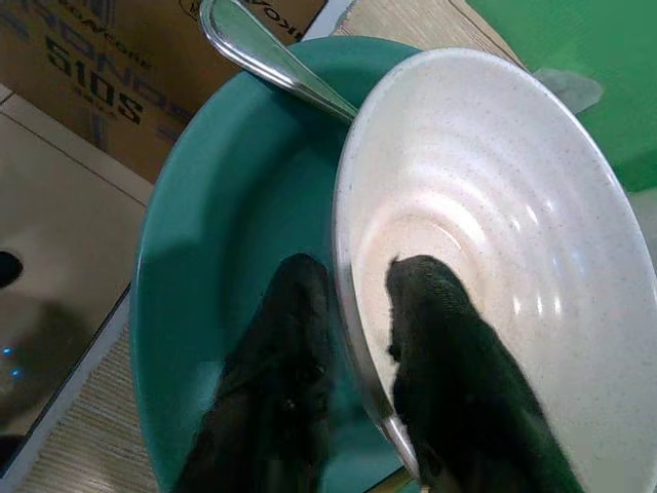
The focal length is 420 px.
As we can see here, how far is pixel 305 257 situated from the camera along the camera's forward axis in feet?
0.305

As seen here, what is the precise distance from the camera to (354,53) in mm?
154

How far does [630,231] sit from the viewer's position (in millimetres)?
161

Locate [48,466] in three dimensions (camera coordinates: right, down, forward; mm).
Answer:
(-74, 60, 111)

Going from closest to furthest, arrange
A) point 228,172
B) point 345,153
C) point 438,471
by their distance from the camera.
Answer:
point 438,471, point 345,153, point 228,172

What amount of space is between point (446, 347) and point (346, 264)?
30mm

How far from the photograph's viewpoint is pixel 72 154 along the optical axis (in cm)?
74.4

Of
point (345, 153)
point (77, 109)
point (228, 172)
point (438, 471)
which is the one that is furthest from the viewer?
point (77, 109)

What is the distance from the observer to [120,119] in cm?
62.8

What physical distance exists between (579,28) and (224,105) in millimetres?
240

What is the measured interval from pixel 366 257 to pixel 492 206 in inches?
2.63

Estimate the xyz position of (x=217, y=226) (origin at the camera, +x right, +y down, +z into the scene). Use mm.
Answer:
(-33, -5, 124)

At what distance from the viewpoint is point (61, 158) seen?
2.411ft

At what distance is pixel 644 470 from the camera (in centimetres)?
13.4

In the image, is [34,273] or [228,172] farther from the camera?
[34,273]

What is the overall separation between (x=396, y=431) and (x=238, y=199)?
8.2 cm

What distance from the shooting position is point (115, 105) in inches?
23.38

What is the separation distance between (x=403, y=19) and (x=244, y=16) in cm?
14.1

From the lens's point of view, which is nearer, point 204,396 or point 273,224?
point 204,396

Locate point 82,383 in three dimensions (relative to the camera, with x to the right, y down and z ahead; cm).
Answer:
(-6.9, 4.0, 11.7)

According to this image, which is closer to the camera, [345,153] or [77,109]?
[345,153]

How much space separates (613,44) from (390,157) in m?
0.204

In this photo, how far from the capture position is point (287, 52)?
13.3 cm
